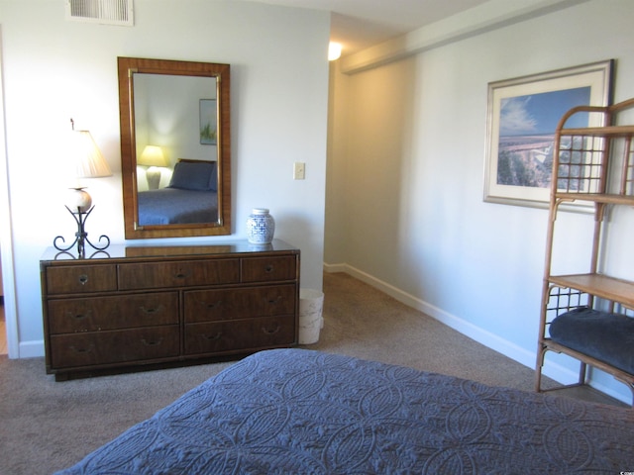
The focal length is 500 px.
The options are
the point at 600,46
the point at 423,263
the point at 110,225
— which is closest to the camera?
the point at 600,46

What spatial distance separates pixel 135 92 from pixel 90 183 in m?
0.65

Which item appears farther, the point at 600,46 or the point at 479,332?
the point at 479,332

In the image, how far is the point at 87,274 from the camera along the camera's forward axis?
2844 mm

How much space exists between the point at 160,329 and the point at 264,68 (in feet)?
6.16

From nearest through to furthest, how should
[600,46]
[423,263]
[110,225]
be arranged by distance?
[600,46] → [110,225] → [423,263]

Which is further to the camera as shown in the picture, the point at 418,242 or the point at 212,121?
the point at 418,242

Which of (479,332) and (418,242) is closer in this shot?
(479,332)

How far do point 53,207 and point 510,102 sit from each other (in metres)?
3.05

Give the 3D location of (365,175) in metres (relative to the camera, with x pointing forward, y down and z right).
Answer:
(5.23, -0.65, 0.50)

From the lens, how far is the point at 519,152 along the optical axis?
3318 millimetres

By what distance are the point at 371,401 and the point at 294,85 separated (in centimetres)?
271

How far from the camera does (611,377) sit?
9.05 feet

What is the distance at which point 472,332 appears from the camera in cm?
380

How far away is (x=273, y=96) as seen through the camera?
3539mm

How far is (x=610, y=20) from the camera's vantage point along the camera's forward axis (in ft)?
8.86

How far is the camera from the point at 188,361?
10.4 feet

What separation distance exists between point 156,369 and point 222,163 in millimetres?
1403

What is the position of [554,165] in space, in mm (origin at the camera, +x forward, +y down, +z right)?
(2678, -383, 1266)

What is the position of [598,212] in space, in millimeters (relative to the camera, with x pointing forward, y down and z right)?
(2730, -137, 1534)

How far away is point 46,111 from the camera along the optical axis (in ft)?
10.1

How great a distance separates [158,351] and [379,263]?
8.58 ft

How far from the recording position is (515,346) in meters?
3.38
